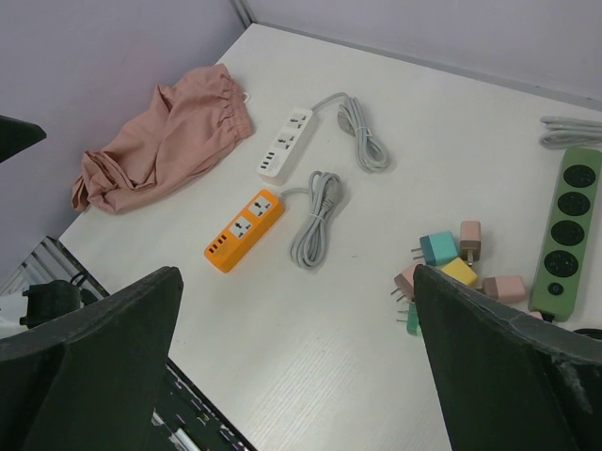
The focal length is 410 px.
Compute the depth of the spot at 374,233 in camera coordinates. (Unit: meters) Its depth is about 0.648 m.
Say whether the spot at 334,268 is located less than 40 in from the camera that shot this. yes
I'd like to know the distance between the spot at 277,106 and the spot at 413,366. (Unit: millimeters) Around 578 mm.
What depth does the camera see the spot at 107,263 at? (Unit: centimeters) About 81.0 cm.
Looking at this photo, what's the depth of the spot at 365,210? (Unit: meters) Close to 0.673 m.
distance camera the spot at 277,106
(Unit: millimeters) I'd estimate 857 mm.
